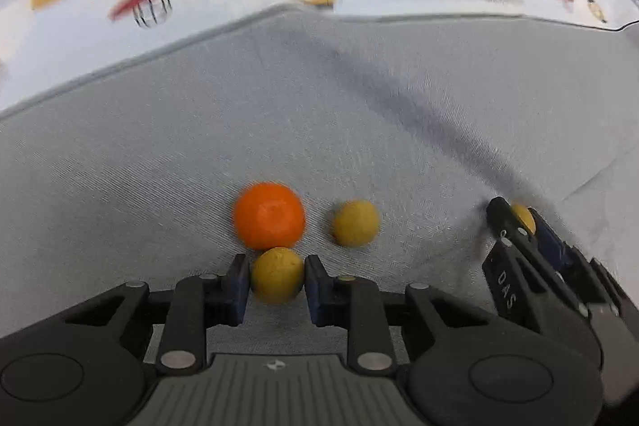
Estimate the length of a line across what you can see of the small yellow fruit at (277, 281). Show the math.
Physical size: about 2.4 cm
Edge pixels: (277, 247), (277, 304)
Apparent size = 304 - 247 = 57 px
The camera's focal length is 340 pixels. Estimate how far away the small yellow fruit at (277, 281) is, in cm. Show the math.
Distance from the camera = focal length * physical size / apparent size = 340 * 2.4 / 57 = 14.3 cm
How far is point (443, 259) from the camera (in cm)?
17.3
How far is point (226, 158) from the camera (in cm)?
19.1
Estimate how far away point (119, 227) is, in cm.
17.2
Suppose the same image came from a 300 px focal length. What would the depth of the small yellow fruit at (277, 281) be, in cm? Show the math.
Distance from the camera = focal length * physical size / apparent size = 300 * 2.4 / 57 = 12.6 cm
